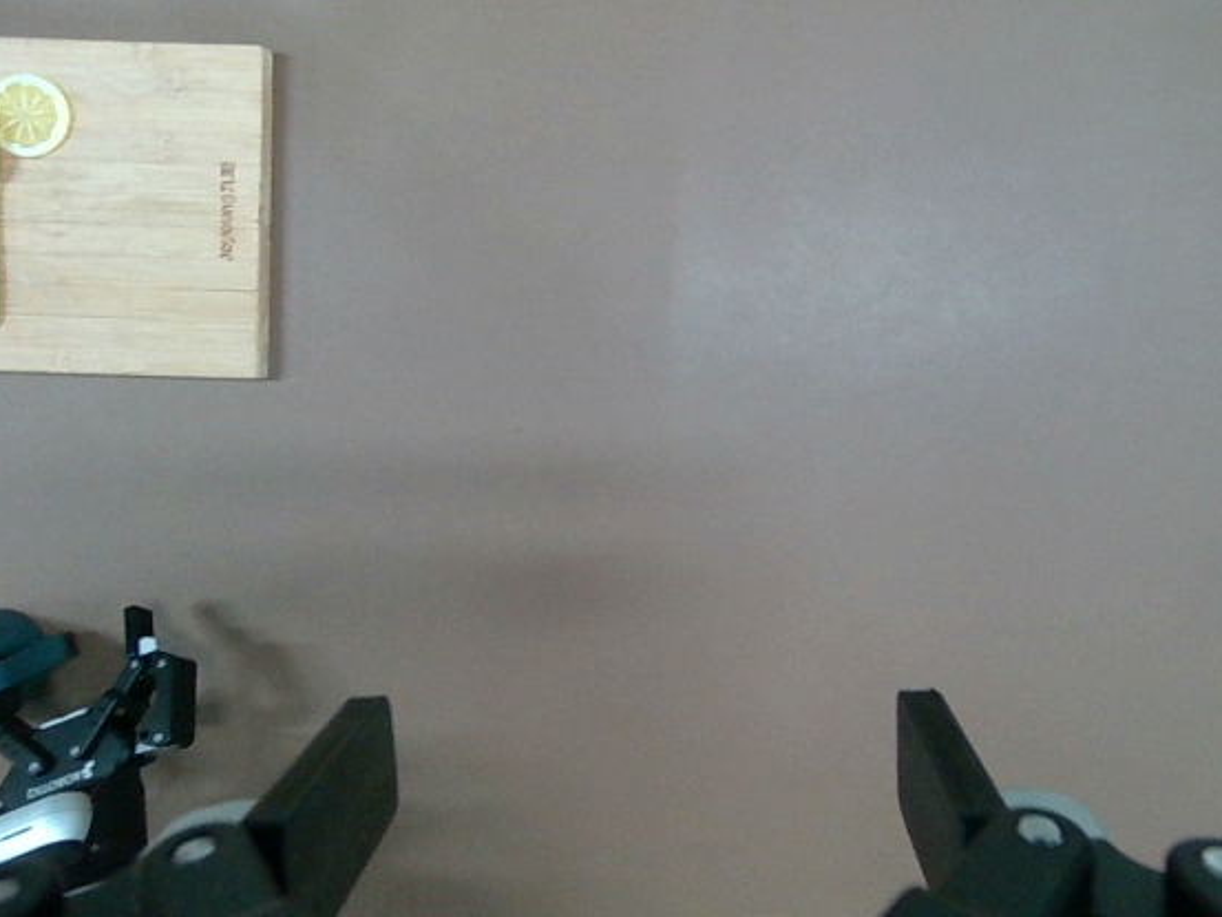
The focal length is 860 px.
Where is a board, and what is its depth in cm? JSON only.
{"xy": [133, 233], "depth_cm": 60.6}
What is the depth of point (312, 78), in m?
0.619
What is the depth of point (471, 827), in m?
0.640
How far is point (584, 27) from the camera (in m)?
0.615
